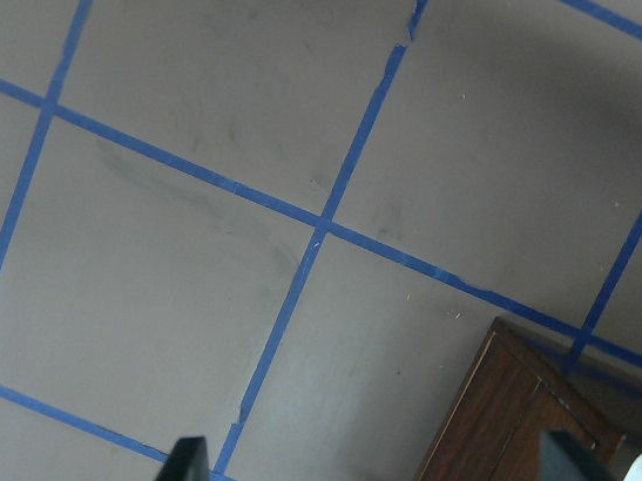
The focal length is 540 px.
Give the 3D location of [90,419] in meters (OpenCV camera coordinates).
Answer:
(-0.200, 0.156, 0.477)

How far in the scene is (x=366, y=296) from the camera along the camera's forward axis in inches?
17.88

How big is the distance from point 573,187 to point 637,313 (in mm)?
123

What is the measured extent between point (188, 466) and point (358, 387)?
353mm

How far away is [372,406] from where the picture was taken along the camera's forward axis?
46.8cm

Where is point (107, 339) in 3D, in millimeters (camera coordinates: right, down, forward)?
(-182, 84, 466)

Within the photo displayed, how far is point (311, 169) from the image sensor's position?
440mm

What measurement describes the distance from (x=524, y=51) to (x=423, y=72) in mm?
81

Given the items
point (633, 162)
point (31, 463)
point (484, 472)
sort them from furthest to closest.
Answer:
point (31, 463) > point (633, 162) > point (484, 472)

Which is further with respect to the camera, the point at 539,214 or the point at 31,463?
the point at 31,463

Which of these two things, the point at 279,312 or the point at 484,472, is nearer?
the point at 484,472

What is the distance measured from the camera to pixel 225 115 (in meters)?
0.436

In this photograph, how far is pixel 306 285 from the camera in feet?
1.491

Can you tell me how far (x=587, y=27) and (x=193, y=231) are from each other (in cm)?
35.4

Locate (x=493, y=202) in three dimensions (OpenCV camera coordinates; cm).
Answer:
(14.1, -3.1, 44.0)

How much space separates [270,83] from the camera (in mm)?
432

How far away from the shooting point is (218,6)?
425 millimetres

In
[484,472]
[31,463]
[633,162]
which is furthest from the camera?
[31,463]

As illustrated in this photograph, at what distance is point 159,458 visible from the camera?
1.577 feet

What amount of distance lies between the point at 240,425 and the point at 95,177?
0.794ft

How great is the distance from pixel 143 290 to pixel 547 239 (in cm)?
33.8

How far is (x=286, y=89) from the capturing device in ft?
1.417

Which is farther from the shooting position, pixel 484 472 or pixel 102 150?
pixel 102 150
